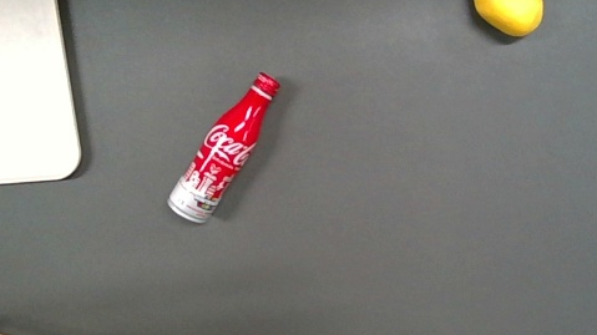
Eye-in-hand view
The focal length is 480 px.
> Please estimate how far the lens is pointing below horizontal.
Around 82°.
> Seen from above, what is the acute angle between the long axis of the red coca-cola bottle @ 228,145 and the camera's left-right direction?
Around 56°.
